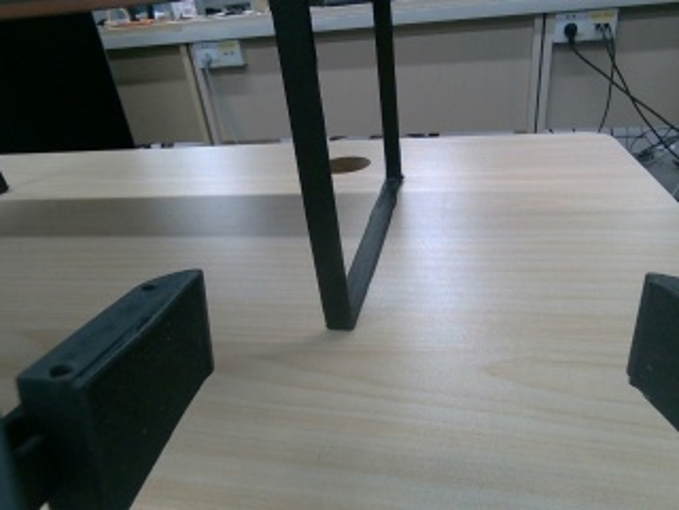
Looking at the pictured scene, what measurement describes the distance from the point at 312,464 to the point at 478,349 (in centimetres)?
9.9

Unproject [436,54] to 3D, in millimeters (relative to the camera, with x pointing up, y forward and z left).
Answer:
(634, 1434, -306)

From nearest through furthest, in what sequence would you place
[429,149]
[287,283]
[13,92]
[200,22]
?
[287,283], [429,149], [13,92], [200,22]

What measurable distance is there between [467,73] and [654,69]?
559 mm

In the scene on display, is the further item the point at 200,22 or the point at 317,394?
the point at 200,22

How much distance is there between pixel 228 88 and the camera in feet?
5.429

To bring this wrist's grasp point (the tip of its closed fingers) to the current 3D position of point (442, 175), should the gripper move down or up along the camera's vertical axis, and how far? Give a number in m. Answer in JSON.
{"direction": "up", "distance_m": 0.086}

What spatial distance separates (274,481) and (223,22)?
162.0 cm

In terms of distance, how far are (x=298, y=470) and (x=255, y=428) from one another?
31mm

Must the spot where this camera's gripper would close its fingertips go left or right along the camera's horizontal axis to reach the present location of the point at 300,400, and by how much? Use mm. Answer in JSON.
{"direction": "left", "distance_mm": 36}

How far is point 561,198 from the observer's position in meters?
0.372

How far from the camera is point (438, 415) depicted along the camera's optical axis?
0.198 meters

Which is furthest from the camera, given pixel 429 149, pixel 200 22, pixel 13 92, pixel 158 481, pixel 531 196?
pixel 200 22

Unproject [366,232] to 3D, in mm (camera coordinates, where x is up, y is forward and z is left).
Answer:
(17, 353, -21)

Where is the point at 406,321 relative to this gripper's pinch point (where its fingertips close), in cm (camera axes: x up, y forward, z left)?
(-3.1, 14.6, -2.0)

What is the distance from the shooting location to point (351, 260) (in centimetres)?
32.3

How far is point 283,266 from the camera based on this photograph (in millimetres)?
327

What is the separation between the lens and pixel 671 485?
0.514 feet

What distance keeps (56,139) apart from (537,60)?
1400 millimetres

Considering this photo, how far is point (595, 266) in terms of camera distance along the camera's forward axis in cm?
28.1

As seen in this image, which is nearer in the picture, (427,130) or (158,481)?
(158,481)

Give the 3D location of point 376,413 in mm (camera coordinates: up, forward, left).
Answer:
(-70, 204, -17)

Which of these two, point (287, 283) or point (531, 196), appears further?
point (531, 196)

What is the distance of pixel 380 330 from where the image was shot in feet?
0.832

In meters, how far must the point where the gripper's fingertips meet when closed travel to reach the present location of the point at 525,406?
0.121

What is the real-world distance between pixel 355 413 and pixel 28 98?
1361 millimetres

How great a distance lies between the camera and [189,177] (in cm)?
52.8
